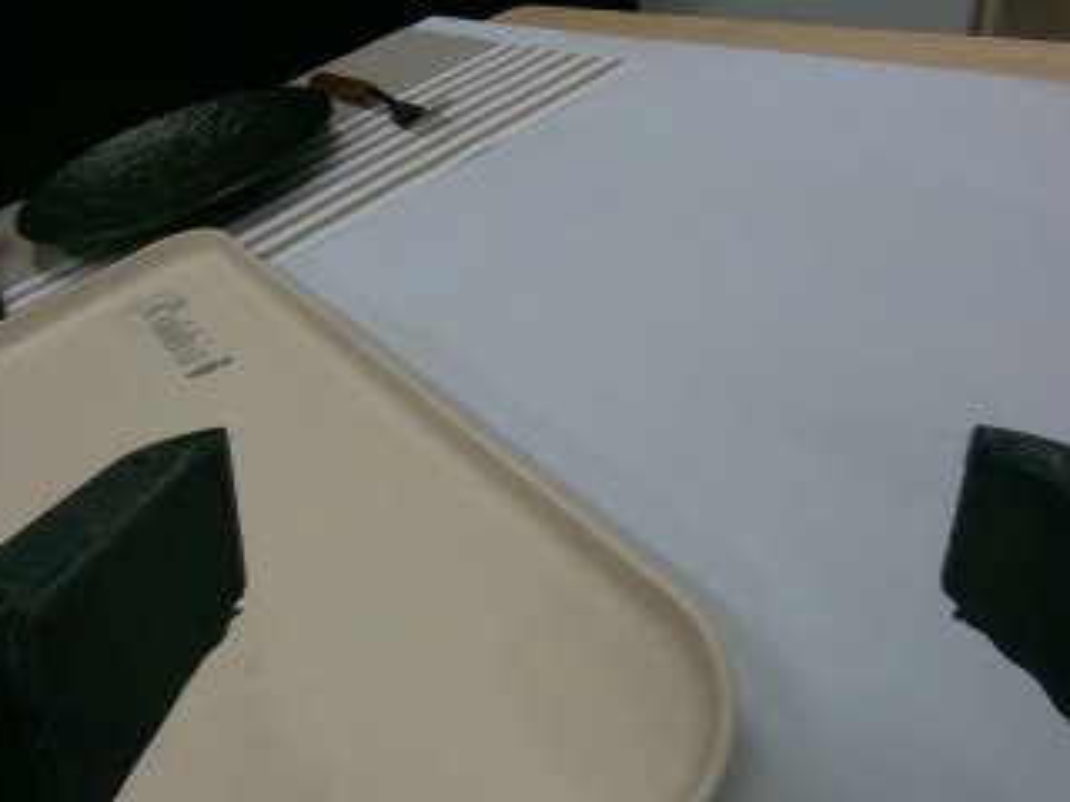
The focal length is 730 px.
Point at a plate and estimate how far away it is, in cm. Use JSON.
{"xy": [215, 148], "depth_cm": 49.1}
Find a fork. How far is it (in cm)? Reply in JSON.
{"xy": [412, 115], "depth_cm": 47.3}
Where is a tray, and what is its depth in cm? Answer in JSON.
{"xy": [463, 656], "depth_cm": 17.7}
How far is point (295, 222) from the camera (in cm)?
39.6
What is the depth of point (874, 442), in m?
0.200
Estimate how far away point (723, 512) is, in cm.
19.4
